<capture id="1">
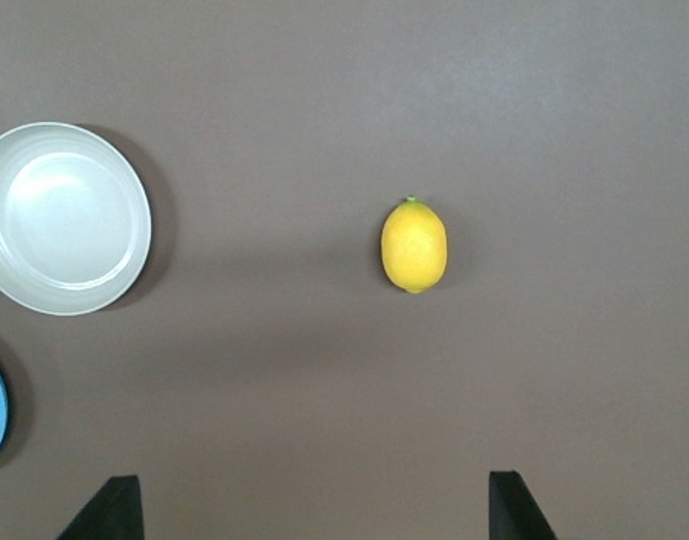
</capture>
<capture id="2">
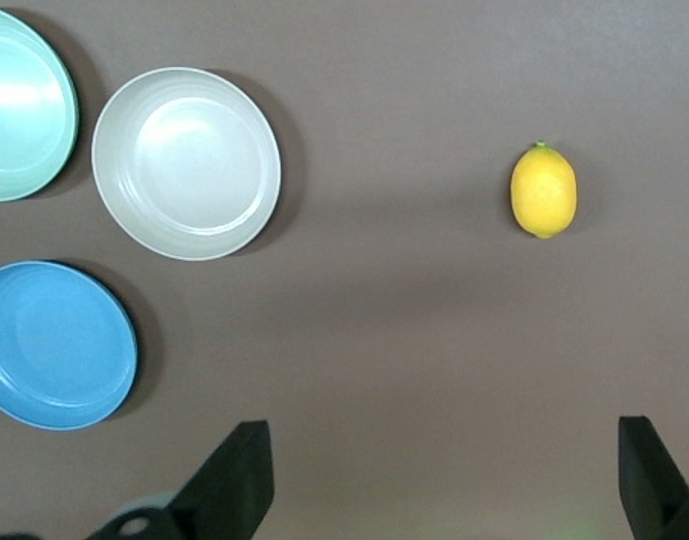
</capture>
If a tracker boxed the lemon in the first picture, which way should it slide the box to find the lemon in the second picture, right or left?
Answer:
right
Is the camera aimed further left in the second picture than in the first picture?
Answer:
yes
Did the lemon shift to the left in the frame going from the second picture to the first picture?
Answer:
yes
